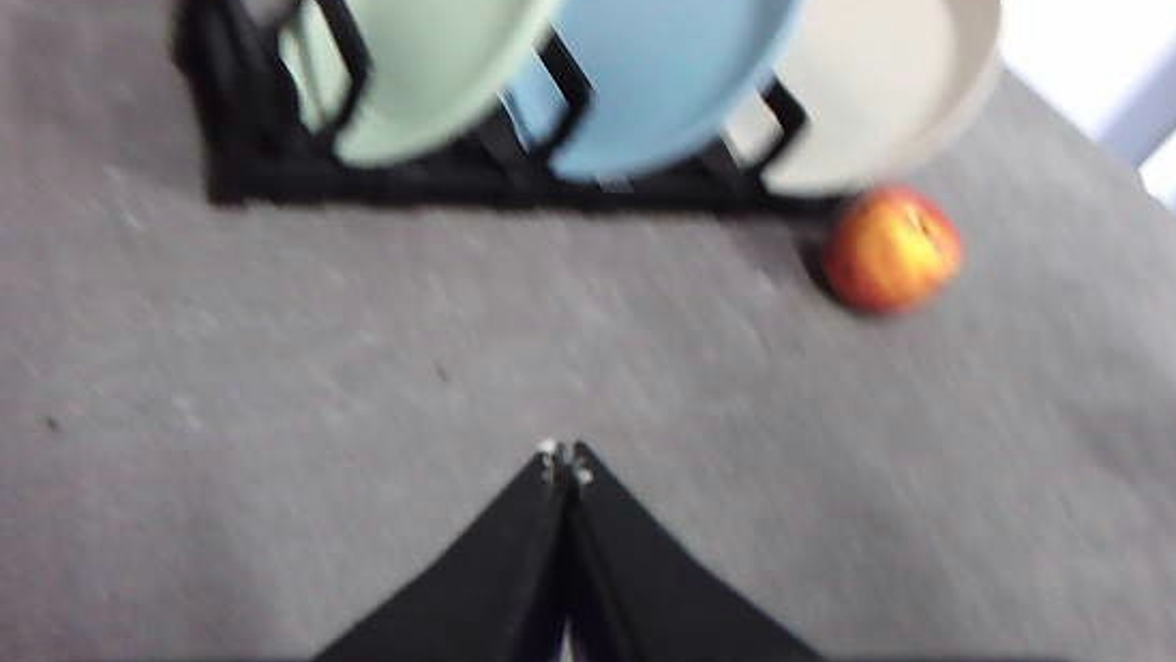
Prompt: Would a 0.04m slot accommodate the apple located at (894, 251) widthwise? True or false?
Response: false

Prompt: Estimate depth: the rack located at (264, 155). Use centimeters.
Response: 43.0cm

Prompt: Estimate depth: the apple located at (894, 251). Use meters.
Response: 0.541m

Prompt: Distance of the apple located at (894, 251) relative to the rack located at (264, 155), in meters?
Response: 0.337m

